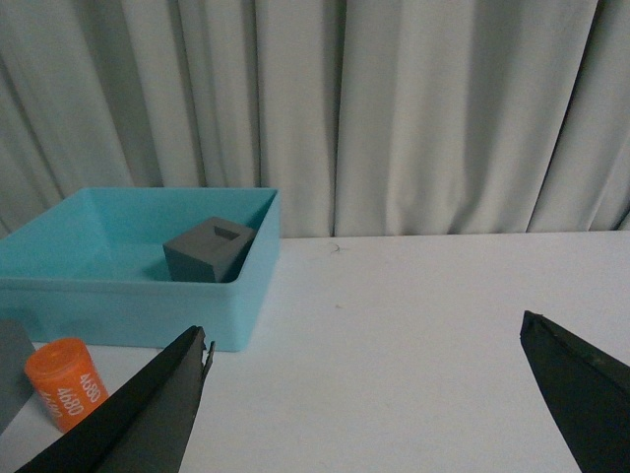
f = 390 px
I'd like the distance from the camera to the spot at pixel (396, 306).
~50.3 cm.

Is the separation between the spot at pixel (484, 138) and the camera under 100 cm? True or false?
True.

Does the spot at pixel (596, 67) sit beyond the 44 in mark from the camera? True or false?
False.

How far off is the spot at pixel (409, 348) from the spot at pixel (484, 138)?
~32.4 cm.

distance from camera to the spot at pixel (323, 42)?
~49.1 cm.

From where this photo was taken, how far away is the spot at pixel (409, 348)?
~44.1 cm.

